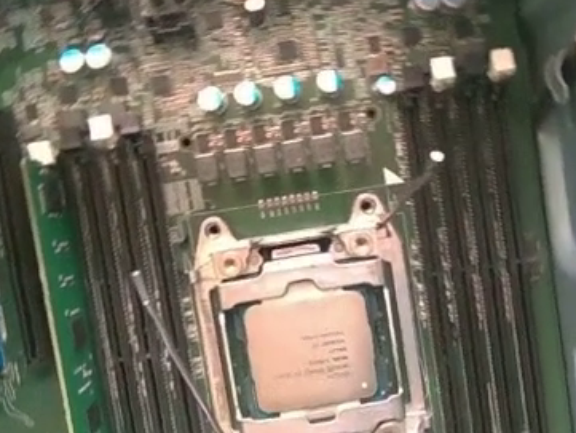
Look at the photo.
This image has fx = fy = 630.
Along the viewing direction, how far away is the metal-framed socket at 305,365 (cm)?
around 22.2cm
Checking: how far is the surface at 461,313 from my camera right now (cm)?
around 22.7cm
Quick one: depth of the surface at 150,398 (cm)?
around 22.9cm
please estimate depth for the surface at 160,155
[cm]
around 22.9cm
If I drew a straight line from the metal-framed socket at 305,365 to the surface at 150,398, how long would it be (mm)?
around 58mm
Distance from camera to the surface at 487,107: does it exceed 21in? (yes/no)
no
